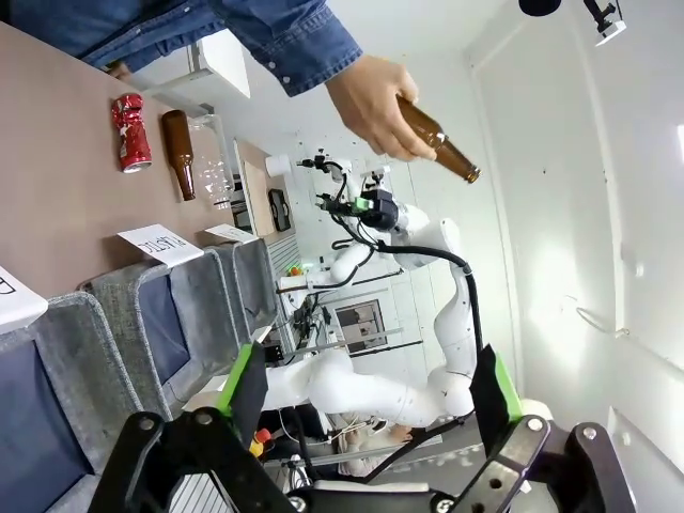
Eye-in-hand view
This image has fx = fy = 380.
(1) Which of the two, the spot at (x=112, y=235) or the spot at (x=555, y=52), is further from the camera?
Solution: spot at (x=555, y=52)
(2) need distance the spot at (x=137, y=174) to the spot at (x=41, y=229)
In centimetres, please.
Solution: 26.8
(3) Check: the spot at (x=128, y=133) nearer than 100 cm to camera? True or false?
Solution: True.
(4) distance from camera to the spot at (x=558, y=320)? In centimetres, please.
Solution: 262.5
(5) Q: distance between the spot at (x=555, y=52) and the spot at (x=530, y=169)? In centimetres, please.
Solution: 91.0
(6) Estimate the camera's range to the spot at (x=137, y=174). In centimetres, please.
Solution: 57.6
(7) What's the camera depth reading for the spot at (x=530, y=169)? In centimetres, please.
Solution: 250.1
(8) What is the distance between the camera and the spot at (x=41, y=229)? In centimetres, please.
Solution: 33.7
